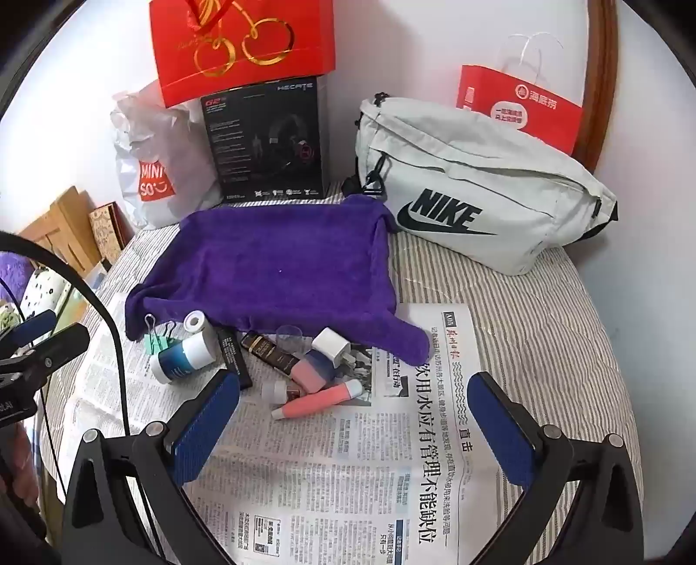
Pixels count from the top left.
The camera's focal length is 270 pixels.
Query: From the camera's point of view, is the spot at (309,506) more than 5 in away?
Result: yep
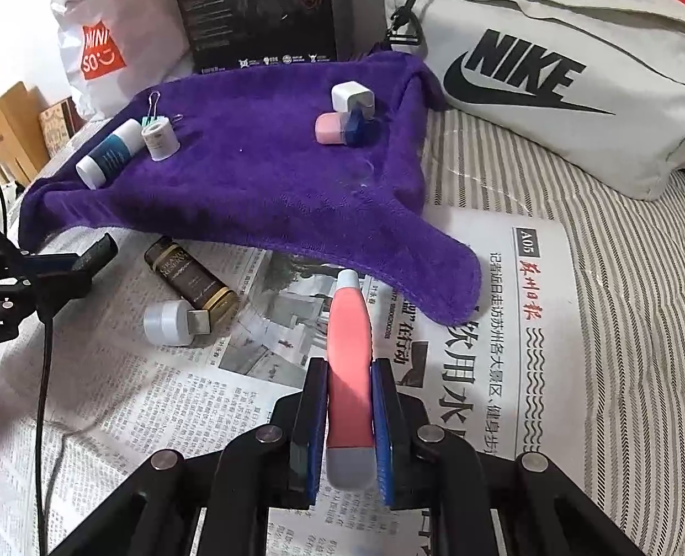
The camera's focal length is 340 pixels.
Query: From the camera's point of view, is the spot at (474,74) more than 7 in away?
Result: yep
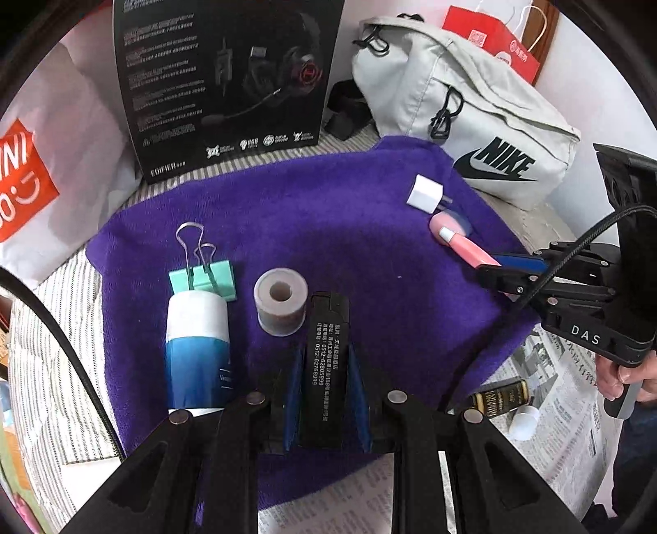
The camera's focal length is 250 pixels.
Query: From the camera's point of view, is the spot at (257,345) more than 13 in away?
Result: nope
